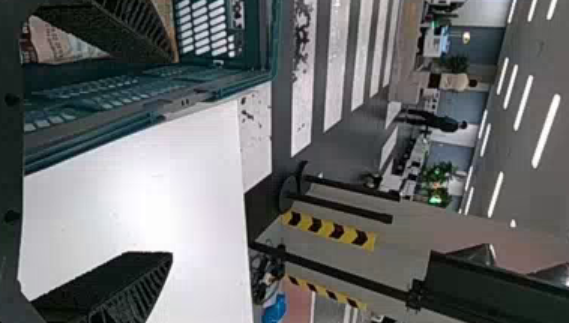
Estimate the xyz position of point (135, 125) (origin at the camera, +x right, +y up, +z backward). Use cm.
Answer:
(-10.7, 2.6, -23.8)

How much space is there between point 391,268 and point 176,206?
91.13 inches

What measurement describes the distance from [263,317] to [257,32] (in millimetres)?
2875

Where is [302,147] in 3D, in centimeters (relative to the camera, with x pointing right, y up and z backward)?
(16.4, 12.1, -290.9)

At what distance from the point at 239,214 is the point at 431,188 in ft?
34.482

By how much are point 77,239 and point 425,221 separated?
9.084 feet

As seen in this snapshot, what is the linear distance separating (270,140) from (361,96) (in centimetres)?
240.6

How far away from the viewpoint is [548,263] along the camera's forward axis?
2246 millimetres

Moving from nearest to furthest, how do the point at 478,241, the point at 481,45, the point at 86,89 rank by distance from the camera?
the point at 86,89 < the point at 478,241 < the point at 481,45

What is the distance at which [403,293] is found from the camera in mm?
1613

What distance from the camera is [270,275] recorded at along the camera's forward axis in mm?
2709

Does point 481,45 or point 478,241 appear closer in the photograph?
point 478,241

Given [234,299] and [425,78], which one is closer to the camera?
[234,299]

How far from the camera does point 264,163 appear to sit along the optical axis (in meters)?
2.352

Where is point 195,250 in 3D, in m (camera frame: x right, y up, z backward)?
(-0.157, -0.158, -0.586)

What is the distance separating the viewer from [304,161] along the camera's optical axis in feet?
9.914

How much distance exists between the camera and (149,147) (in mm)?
450

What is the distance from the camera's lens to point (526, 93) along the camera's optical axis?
6.910 m

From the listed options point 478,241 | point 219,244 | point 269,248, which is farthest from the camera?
point 478,241

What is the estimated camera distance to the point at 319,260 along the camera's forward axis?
276.8 cm

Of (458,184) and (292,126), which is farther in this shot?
(458,184)

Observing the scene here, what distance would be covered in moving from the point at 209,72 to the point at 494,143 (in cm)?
1086.0

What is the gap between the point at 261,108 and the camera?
216.0 cm
